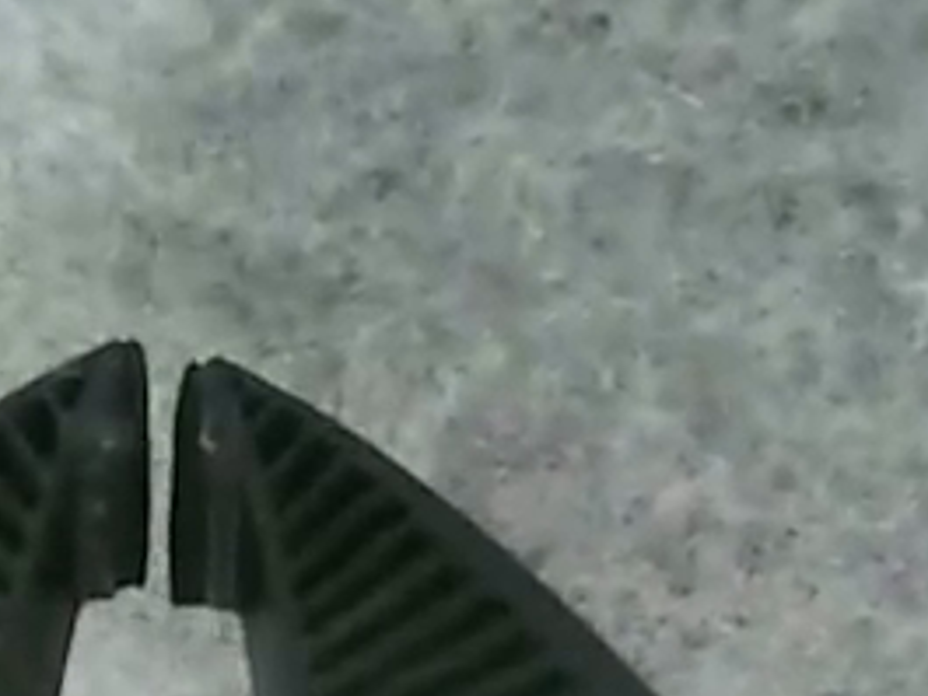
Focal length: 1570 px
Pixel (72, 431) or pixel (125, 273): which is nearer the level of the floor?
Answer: It's pixel (125, 273).
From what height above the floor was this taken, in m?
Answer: The camera is at 0.124 meters.
